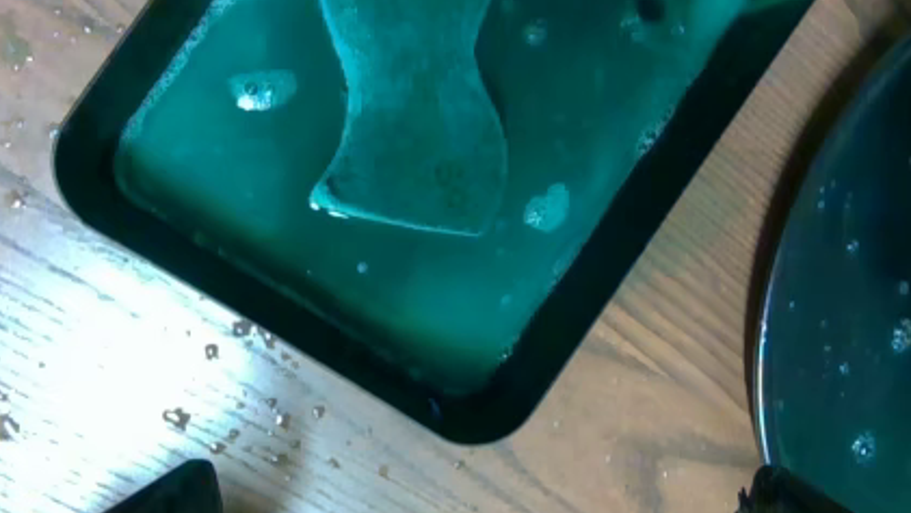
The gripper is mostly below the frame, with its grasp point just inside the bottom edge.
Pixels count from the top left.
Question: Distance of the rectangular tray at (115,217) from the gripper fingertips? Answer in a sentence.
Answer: It measures 20.7cm.

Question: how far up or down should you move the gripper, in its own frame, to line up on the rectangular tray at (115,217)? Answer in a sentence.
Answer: It's 2.7cm down in the gripper's frame.

